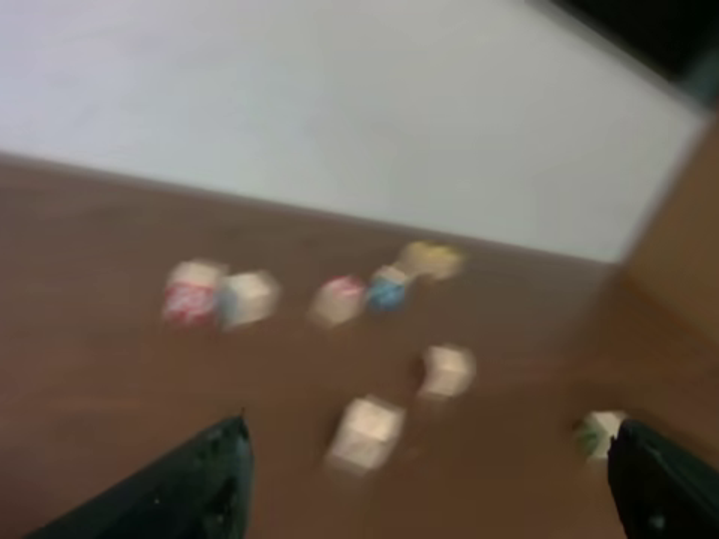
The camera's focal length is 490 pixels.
the block near (250, 291) left/right of gripper:
left
distance from camera to the block near (250, 291):
40.9 centimeters
